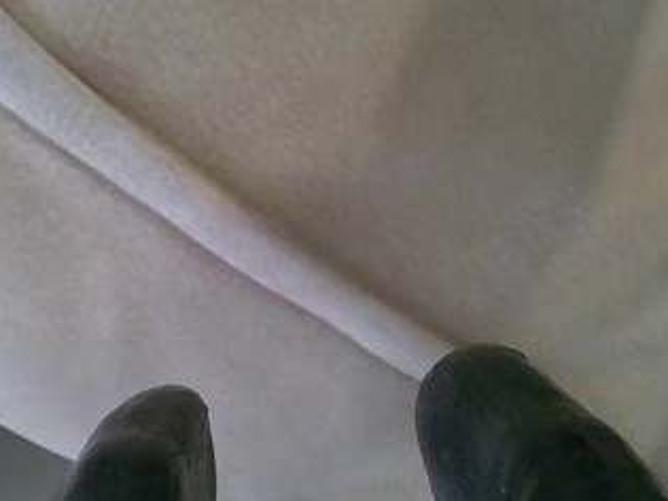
I want to know how far point [73, 206] is from the camera. Tell me briefly. 20.5cm.
Guess how far point [628, 175] is from the lens. Tell me briefly. Roughly 22.1cm from the viewpoint.
Judging from the image, how far is point [533, 323] from point [628, 175]? Tell me briefly. Somewhere around 4.4cm.
i need the depth for point [30, 264]
Answer in a sentence. It's roughly 21.6cm from the lens.
what is distance of point [427, 30] to the camera
Tell me briefly. Depth: 19.0cm.
Point [533, 323] — depth? Answer in a sentence. The depth is 22.9cm.
Which is farther from the spot the photo was taken from, point [41, 92] or point [238, 330]? Answer in a sentence. Point [238, 330] is the farther one.
